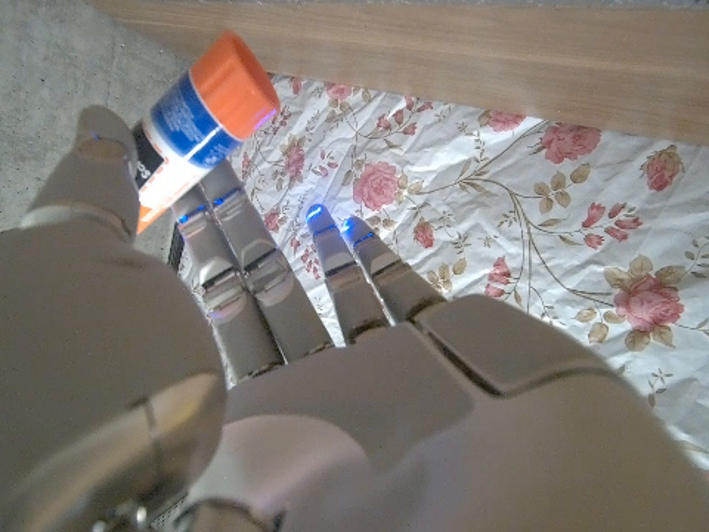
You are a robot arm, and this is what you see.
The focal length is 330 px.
Distance of the point at (686, 278) from the lens?
42.5 centimeters
Which one is closer to the lens, the point at (393, 82) or the point at (319, 311), in this image?
the point at (393, 82)
Depth reading at the point at (378, 170)?
59.5 centimeters
farther from camera: the point at (356, 160) or the point at (663, 117)?
the point at (356, 160)
What's the camera depth reading for the point at (671, 198)?
43.9 centimeters
How far apart, point to point, are the point at (671, 198) and the point at (663, 117)?
9.5 centimeters
